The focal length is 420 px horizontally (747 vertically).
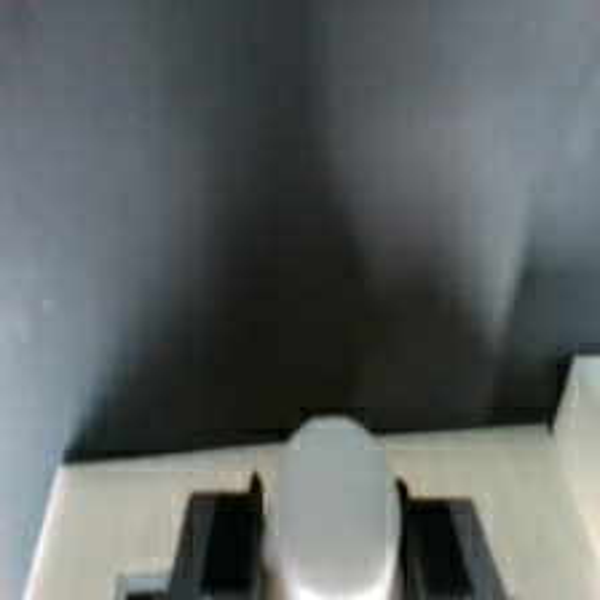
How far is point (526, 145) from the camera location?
3.15 inches

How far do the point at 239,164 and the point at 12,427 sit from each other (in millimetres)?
64

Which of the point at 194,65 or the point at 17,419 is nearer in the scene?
the point at 194,65

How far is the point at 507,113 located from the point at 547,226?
1.9 cm

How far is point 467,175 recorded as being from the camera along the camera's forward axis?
8.1cm

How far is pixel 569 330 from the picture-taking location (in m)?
0.097

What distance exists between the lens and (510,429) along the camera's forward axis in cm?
10.6

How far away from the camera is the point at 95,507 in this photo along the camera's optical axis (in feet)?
0.287

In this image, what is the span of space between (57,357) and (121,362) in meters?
0.013

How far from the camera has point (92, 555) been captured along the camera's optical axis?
0.082 metres

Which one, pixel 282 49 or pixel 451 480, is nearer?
pixel 282 49

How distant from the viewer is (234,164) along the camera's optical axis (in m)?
0.077

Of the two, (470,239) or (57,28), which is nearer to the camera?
(57,28)

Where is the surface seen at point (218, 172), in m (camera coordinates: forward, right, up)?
(0.077, -0.016, 0.013)

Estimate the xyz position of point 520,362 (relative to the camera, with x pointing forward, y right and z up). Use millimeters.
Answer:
(99, 51, -9)

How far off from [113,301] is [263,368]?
0.032m

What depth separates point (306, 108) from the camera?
7.4 centimetres

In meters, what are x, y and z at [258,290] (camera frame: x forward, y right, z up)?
(0.087, -0.009, 0.001)

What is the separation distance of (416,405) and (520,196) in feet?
0.115

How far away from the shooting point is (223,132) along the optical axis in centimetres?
7.5

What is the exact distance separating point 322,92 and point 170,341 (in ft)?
0.143
